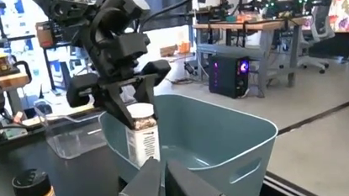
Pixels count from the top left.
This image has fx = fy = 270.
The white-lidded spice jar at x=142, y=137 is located 13 inches from the end effector's fingertips.
